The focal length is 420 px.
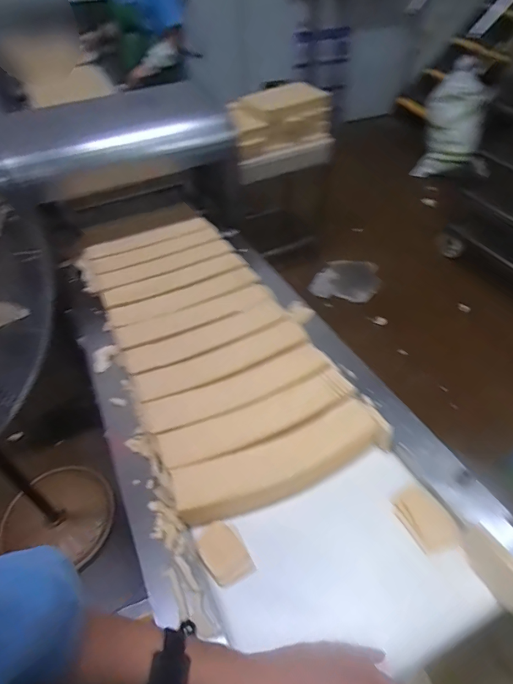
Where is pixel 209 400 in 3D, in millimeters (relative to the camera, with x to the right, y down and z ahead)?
(-90, 113, 800)

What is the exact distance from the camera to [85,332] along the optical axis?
152.9 cm

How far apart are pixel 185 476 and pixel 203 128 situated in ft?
3.419

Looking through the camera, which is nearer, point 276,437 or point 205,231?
point 276,437

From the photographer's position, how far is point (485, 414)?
2066mm

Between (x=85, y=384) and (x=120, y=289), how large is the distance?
89.0cm

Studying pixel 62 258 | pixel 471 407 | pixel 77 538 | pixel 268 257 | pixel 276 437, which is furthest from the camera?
pixel 268 257

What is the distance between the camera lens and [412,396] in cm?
240.2

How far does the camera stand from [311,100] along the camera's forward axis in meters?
1.912

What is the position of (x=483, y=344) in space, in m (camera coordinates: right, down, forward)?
(1.227, 0.013, 2.250)

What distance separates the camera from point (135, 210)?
1.406 m

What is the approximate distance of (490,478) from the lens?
41.23 inches

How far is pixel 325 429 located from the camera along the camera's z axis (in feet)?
2.362

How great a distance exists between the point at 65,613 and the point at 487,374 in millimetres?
2237

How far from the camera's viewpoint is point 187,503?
64.5 cm

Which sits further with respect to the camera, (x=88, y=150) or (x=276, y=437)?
(x=88, y=150)

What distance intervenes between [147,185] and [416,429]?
1.103 m

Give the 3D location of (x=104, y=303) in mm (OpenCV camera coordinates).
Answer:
(-410, -103, 1122)

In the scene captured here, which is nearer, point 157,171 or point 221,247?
point 221,247

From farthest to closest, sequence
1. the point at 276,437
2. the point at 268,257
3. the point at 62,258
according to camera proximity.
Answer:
1. the point at 268,257
2. the point at 62,258
3. the point at 276,437

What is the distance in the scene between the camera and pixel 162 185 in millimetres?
1384

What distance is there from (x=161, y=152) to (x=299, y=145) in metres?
1.018

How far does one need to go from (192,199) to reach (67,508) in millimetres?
1332
